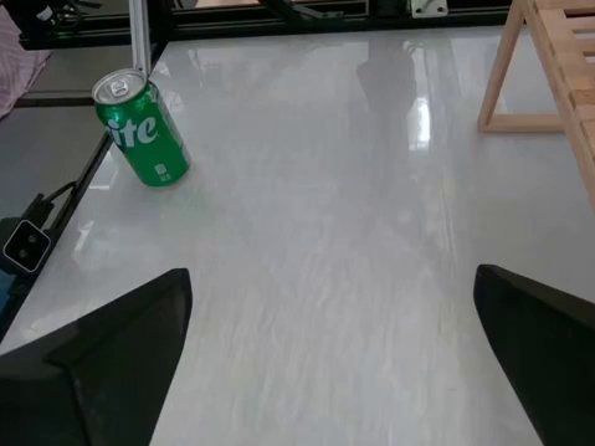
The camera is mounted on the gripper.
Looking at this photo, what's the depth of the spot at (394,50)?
Depth: 60.5 cm.
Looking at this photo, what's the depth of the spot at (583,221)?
Depth: 39.3 cm.
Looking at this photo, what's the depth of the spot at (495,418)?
Depth: 30.2 cm.
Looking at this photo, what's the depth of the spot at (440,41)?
Depth: 60.1 cm.
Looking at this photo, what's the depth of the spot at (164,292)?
Depth: 9.0 cm.
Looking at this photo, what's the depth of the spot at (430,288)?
Depth: 37.1 cm.
